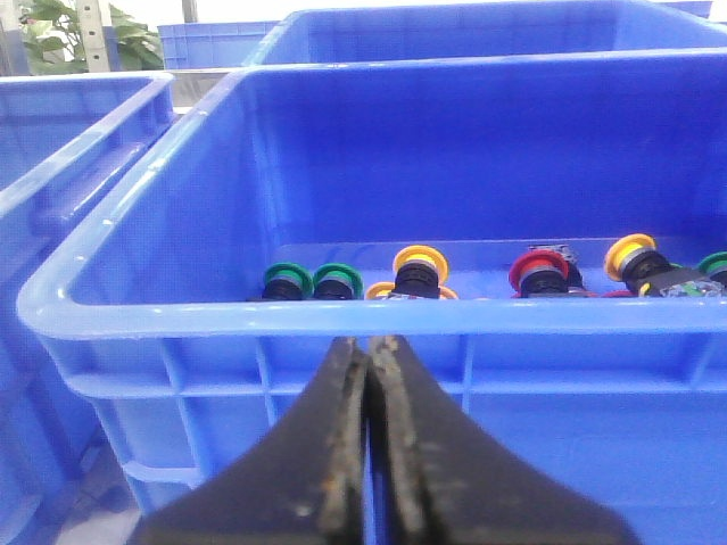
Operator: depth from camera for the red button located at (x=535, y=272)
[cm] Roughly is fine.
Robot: Around 37 cm
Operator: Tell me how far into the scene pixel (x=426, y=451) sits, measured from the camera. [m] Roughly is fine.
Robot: Around 0.08 m
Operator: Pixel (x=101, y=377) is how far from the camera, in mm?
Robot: Around 193 mm
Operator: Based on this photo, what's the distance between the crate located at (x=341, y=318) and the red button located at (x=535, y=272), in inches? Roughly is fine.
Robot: Around 9 in
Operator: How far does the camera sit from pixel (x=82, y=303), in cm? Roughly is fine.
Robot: Around 20 cm
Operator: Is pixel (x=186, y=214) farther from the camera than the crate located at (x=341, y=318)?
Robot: Yes
